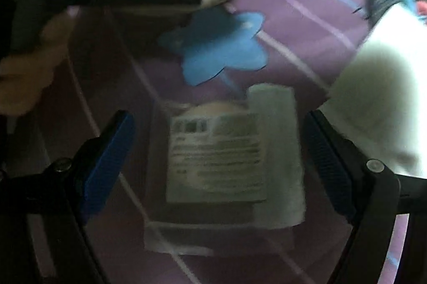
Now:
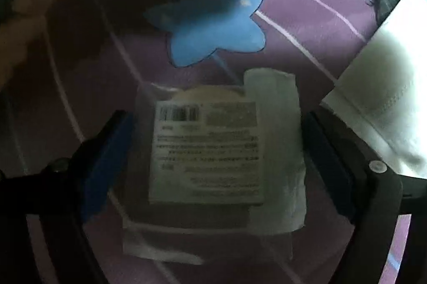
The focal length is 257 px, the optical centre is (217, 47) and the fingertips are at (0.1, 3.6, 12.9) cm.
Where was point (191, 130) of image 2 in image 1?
[202, 140]
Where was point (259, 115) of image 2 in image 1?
[260, 124]
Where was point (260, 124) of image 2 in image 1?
[261, 132]
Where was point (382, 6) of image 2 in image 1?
[374, 20]
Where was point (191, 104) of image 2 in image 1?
[201, 117]
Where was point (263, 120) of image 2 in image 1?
[263, 129]
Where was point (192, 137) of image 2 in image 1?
[202, 146]
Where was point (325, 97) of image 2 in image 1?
[321, 106]
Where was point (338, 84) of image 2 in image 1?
[330, 95]
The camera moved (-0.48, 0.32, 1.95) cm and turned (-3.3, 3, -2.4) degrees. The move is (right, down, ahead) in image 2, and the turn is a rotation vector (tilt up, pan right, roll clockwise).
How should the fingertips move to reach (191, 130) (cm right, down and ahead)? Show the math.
In image 1: (202, 140)
Lens distortion: small
Without the rotation = (202, 140) rotated by (3.3, -3, 2.4) degrees = (185, 123)
Parallax in y = 123 - 130 = -7 px, too small to triangulate
Depth: about 11.2 cm
Right of the camera: about -1.1 cm
Down from the camera: about 3.8 cm
From the fingertips = (right, down, depth) - fingertips = (-1.1, 3.8, 11.2) - (0.1, 3.6, 12.9) = (-1.2, 0.2, -1.7) cm
If I closed now, would that point be between the fingertips? yes
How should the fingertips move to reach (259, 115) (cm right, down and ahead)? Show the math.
In image 1: (260, 124)
Lens distortion: small
Without the rotation = (260, 124) rotated by (3.3, -3, 2.4) degrees = (243, 109)
Parallax in x = 243 - 259 = -16 px
Pixels from centre = 243 - 217 = 26 px
Depth = (focal length * move right - pixels from centre * move ahead) / parallax = (257 * (-0.48) - 26 * 1.95) / (-16) = (-123.36 - 50.7) / (-16) = -174.06 / (-16) = 10.9 cm
Right of the camera: about 1.9 cm
Down from the camera: about 3.0 cm
From the fingertips = (right, down, depth) - fingertips = (1.9, 3.0, 10.9) - (0.1, 3.6, 12.9) = (1.8, -0.6, -2.0) cm
If I closed now, would that point be between the fingertips? maybe
